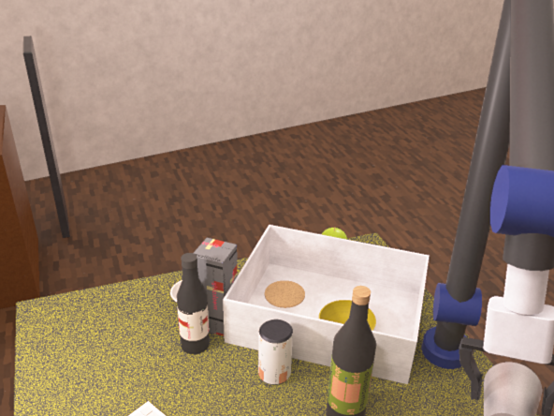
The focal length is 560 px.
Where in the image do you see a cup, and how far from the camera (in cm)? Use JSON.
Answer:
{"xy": [510, 405], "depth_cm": 65.8}

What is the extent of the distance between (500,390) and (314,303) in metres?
0.676

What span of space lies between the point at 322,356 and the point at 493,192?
629mm

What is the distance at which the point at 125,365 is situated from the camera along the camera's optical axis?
3.834 ft

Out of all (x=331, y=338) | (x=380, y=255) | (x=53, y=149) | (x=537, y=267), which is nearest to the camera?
(x=537, y=267)

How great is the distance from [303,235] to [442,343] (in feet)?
1.394

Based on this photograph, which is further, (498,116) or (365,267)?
(365,267)

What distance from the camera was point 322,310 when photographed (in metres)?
1.260

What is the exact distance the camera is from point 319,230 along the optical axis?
296.9 cm

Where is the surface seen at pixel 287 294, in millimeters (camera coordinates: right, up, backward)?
(27, -210, -1355)

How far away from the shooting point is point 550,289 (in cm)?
256.8

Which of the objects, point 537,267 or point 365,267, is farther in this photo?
point 365,267

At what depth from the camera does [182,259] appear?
1.096 m

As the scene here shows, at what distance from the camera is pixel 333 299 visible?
1.348 meters

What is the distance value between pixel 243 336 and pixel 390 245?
1783 mm

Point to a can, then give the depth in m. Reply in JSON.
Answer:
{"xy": [275, 351], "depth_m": 1.075}

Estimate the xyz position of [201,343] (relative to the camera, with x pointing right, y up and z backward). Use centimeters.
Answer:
(-15.6, -28.3, -118.6)

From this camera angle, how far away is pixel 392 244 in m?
2.871

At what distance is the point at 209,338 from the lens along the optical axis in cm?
121.1

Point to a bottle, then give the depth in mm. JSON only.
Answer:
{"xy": [352, 364], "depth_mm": 949}
